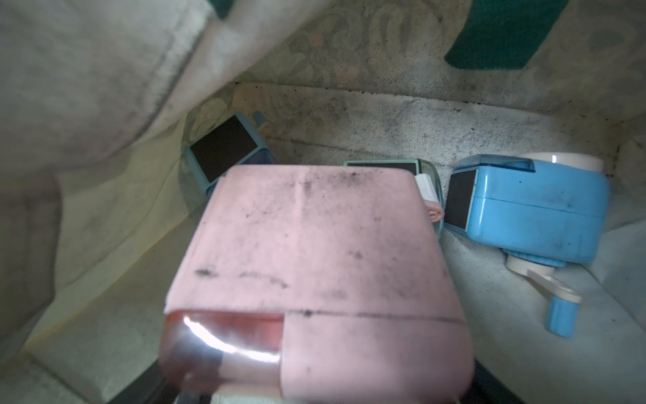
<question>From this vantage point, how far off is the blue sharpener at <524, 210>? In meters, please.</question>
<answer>0.155 meters.</answer>
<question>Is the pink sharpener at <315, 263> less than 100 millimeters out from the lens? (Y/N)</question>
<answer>Y.</answer>
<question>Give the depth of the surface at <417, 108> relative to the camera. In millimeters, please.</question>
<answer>237 millimeters.</answer>
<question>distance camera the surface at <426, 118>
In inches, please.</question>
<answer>9.2 inches.</answer>
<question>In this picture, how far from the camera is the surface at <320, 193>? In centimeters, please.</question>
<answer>8.0 centimeters.</answer>
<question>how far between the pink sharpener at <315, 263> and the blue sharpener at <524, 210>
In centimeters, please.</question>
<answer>16.8 centimeters.</answer>
